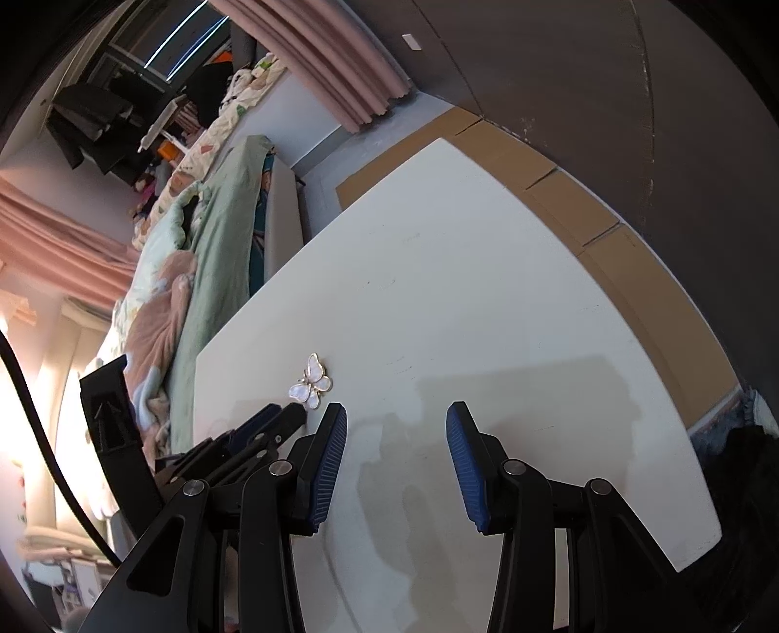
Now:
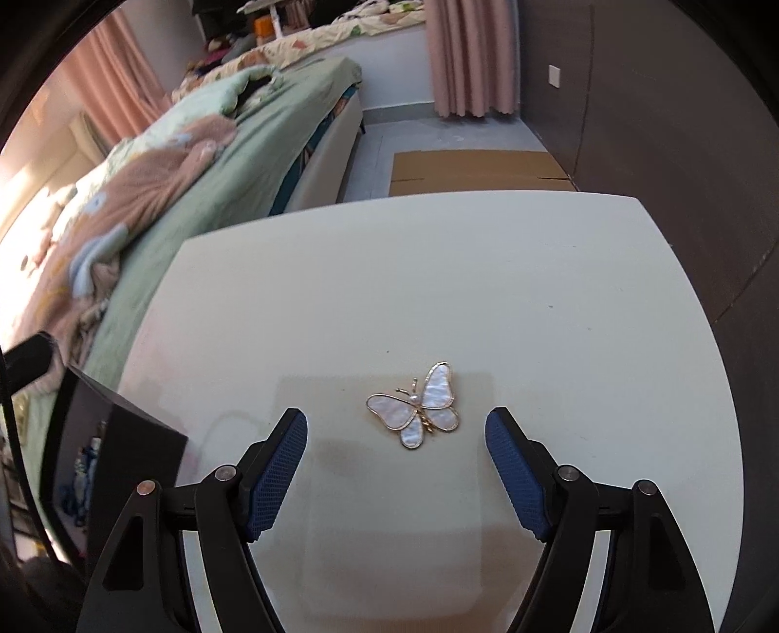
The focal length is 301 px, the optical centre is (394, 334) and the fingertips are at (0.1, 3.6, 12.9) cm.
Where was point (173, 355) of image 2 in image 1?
[221, 429]
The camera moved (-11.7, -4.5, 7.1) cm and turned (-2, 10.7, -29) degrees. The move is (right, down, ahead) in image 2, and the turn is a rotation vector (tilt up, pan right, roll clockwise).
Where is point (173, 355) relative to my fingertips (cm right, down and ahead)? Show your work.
Match in image 1: (221, 429)
Lens distortion: too large to triangulate
Depth ≈ 17.3 cm
Right of the camera ≈ -15.9 cm
Down from the camera ≈ 1.5 cm
From the fingertips = (right, down, depth) - fingertips = (-15.9, 1.5, 17.3) - (0.1, 3.6, 12.9) = (-16.0, -2.1, 4.4) cm
If I closed now, would that point be between the fingertips? no
